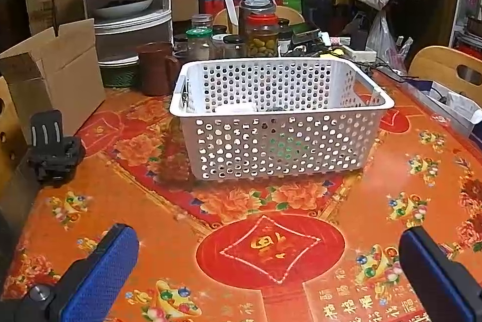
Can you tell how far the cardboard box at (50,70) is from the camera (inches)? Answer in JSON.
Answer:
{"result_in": 17.3}
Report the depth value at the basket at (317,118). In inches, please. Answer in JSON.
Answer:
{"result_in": 15.4}
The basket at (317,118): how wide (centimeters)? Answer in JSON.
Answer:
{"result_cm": 27.2}
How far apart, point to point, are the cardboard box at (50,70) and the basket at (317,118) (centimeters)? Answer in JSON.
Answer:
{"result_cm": 46.5}
